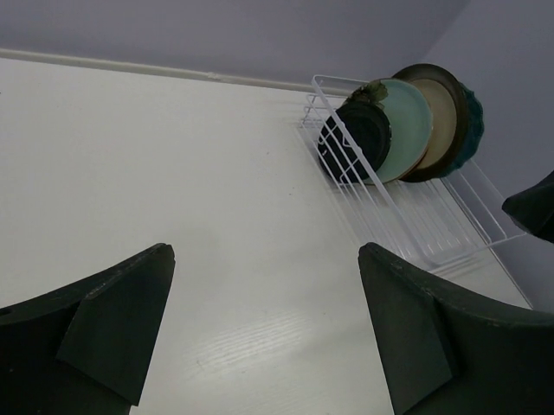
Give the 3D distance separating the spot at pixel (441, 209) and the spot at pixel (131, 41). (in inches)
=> 28.1
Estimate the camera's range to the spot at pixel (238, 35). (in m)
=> 0.663
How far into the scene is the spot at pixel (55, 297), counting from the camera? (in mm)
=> 88
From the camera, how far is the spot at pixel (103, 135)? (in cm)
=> 49.9
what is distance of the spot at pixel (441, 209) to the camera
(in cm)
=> 75.5
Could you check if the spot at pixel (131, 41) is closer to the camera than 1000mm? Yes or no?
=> Yes.
